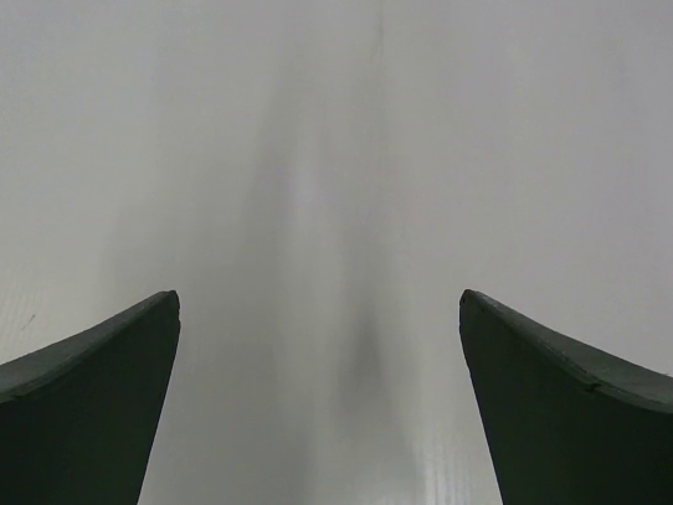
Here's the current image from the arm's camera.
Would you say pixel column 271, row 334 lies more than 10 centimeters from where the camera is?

yes

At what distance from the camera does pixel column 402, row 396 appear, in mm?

Roughly 240 millimeters.

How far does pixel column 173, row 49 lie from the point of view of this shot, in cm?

It's about 32.6 centimeters away.

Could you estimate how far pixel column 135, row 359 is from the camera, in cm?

11.4 centimeters or so.

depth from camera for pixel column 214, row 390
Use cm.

Roughly 23.8 centimeters from the viewpoint.

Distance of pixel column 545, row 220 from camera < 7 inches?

no

